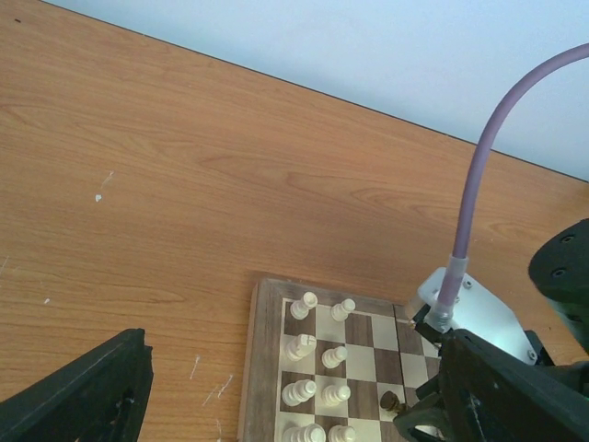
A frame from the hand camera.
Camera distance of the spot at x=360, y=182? About 497 mm from the camera.
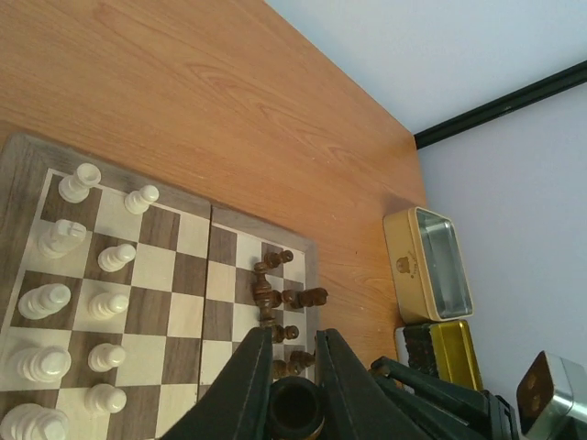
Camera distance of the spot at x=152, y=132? About 314 mm from the camera.
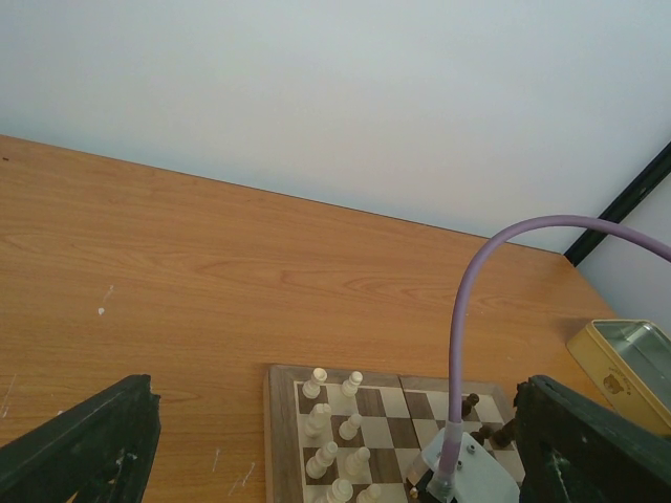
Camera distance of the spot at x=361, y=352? About 488 mm from the camera.
